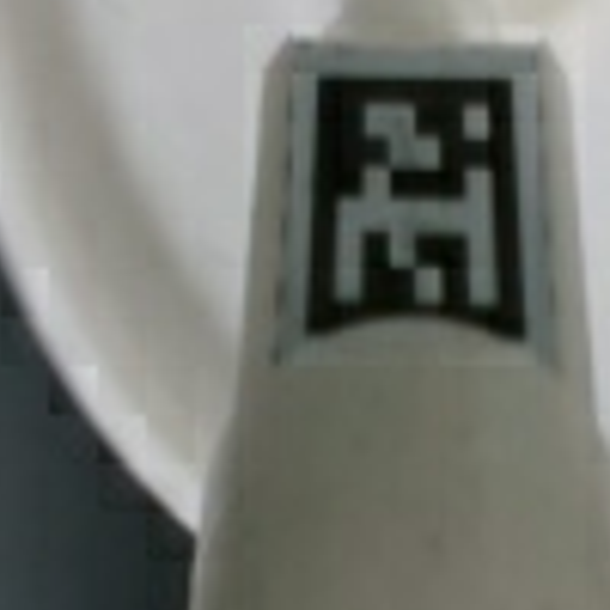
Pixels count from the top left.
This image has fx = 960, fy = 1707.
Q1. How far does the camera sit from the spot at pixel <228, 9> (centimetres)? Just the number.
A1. 18.2

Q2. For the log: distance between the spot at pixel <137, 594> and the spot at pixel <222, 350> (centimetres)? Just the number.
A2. 4.7

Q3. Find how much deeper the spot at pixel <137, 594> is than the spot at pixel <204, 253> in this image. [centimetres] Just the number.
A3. 3.1

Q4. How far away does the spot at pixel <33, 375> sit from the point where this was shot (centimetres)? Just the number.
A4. 20.8

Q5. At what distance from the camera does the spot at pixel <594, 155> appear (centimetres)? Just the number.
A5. 19.2

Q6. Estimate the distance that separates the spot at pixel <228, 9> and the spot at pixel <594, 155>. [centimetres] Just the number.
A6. 7.4

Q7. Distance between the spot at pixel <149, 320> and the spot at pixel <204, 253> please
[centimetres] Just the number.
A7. 1.3

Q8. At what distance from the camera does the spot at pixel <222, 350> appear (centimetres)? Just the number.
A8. 19.9

